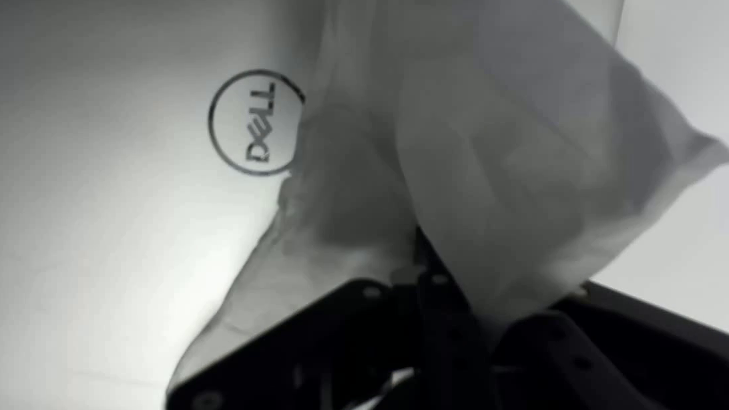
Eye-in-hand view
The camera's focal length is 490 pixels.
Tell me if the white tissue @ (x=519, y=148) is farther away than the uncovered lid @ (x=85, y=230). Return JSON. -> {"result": false}
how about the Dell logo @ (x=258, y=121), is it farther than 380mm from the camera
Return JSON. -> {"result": false}
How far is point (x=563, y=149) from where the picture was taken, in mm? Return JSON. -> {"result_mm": 117}
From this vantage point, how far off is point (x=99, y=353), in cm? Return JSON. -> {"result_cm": 19.3}
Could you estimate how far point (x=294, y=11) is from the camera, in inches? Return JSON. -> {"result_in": 6.6}
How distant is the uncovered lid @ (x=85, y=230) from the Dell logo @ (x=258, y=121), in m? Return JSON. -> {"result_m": 0.079}
